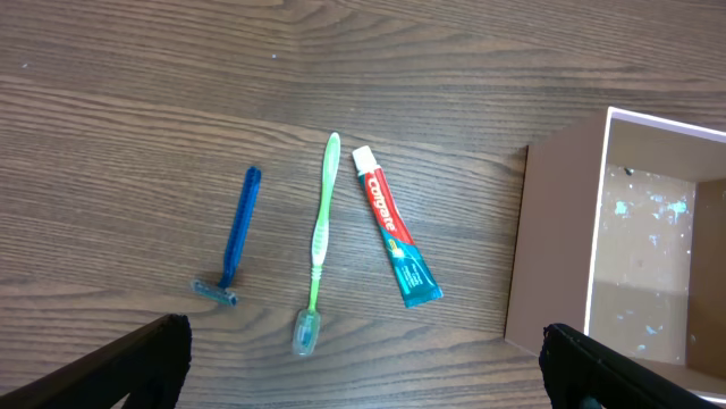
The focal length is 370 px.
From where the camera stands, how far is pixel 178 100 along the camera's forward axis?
32.1 cm

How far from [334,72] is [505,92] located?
0.547 ft

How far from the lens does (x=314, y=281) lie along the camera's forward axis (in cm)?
31.3

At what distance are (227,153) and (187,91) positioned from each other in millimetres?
66

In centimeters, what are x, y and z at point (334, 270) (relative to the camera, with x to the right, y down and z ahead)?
(-2.6, 5.7, 32.1)

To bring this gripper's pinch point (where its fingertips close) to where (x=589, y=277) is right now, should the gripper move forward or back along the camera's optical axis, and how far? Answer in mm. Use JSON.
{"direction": "forward", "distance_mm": 145}

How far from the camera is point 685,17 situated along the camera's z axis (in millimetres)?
390

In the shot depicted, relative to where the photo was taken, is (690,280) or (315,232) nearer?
(315,232)

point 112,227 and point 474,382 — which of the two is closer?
point 112,227

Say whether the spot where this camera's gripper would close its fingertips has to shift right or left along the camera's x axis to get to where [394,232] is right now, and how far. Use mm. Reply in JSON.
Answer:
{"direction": "right", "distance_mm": 26}

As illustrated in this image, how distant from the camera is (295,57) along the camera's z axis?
0.337 metres

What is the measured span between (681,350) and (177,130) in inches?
20.00

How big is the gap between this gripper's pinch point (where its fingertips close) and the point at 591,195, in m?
0.225

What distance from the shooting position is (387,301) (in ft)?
1.062

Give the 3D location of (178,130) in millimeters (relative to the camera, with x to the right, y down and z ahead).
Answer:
(-161, -66, 318)

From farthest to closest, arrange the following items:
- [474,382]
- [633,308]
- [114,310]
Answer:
[633,308], [474,382], [114,310]

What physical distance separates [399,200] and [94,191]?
0.851 ft

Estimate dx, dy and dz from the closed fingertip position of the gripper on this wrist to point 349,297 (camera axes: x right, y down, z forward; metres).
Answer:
(-0.011, 0.046, 0.225)

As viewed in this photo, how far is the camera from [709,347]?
330mm

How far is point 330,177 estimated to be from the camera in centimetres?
32.3

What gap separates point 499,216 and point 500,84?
0.129m

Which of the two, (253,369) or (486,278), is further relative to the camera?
(486,278)

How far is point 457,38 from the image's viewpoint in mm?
358

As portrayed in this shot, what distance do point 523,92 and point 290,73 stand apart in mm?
225

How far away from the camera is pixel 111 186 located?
1.008ft

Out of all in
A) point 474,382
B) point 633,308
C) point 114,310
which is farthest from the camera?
point 633,308

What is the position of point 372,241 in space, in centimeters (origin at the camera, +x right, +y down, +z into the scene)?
(0.7, 3.2, 32.8)
